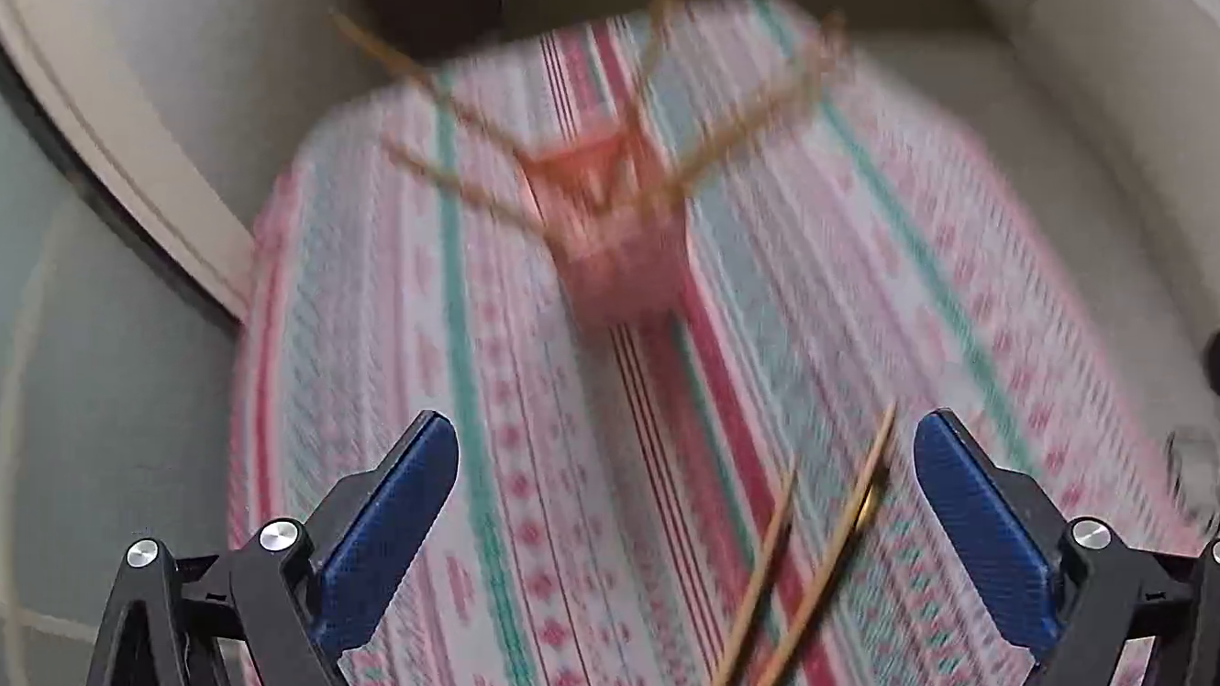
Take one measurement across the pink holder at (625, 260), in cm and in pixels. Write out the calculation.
Real span ≈ 11.0 cm
Edges: (581, 134), (649, 316)
Span in the image = √((649 − 581)² + (316 − 134)²) = 194 px
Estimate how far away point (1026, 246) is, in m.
0.371
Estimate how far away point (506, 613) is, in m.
0.246
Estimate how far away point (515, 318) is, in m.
0.342
